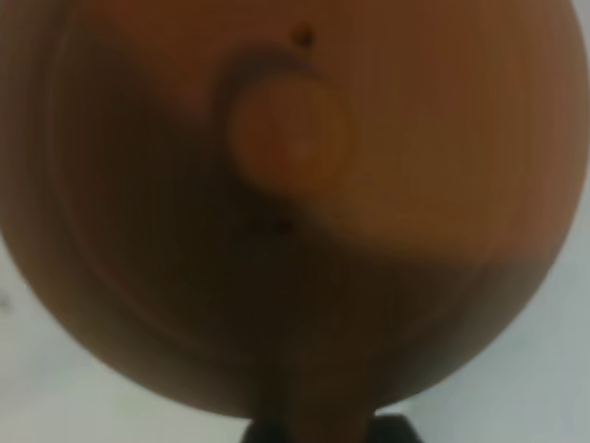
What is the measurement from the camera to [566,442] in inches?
16.84

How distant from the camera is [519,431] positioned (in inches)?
16.92

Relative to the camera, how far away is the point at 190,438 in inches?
14.60

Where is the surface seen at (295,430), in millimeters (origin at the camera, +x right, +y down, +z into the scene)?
(0, 28, 110)

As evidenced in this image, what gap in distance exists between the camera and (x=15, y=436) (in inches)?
10.99

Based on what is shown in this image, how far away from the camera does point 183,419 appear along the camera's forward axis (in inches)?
14.12

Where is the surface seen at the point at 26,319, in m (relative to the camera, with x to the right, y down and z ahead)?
(-0.083, 0.030, 0.257)

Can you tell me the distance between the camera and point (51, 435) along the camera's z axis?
0.963ft

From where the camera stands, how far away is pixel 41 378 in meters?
0.28

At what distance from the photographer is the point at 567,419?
1.378ft

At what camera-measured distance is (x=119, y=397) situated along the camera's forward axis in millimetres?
314
